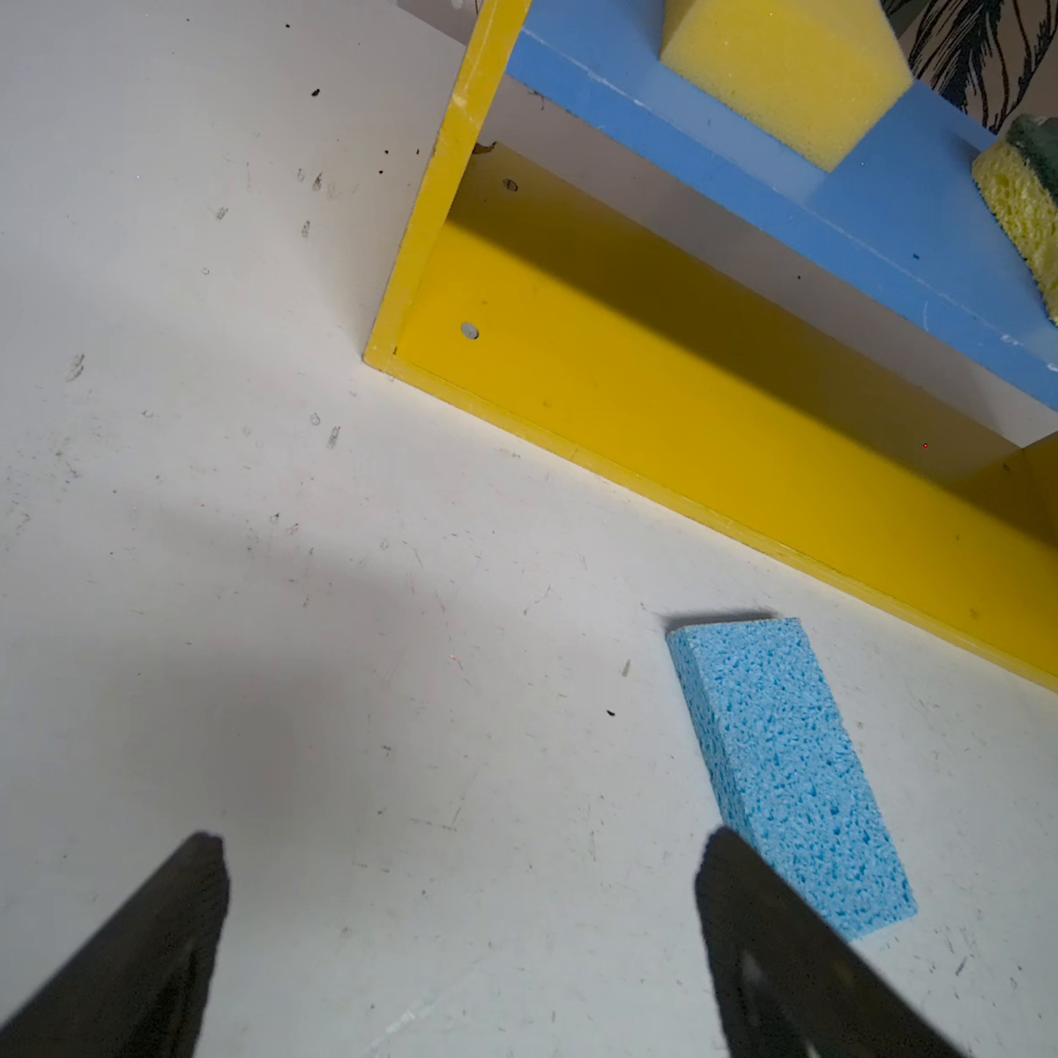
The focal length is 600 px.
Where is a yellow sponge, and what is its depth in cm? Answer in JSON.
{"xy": [806, 63], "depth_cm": 18.3}
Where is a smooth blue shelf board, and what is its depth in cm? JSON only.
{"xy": [894, 222], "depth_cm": 20.9}
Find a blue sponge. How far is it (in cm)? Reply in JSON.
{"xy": [793, 791], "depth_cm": 25.1}
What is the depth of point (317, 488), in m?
0.24
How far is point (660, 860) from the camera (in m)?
0.23
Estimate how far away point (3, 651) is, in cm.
18.0
